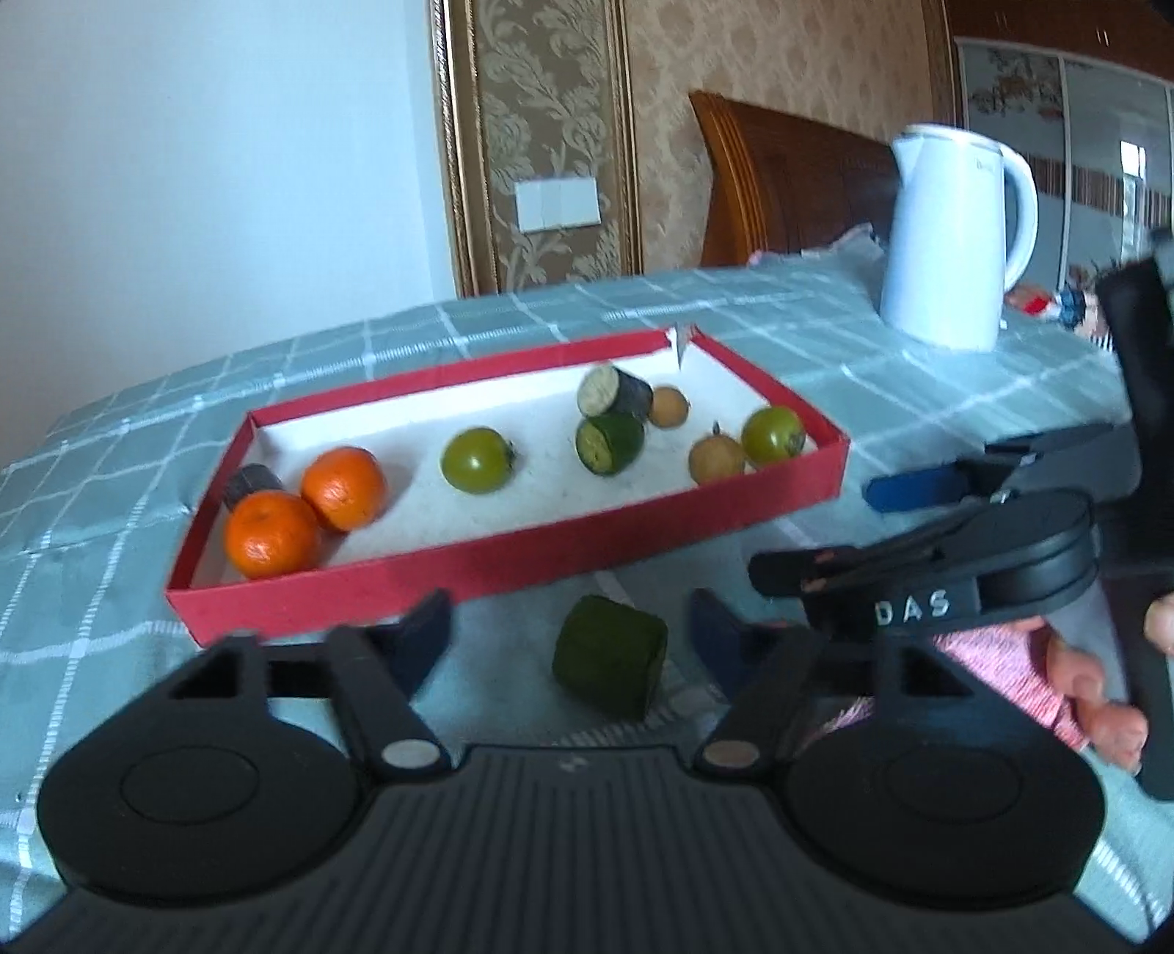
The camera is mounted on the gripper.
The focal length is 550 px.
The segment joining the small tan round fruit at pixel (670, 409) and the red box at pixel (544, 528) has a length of 15 cm.
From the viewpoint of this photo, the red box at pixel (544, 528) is 20 cm away.
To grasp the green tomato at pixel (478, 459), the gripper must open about 3 cm.
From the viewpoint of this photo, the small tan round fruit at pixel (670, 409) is 31 cm away.
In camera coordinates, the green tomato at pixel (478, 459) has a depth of 26 cm.
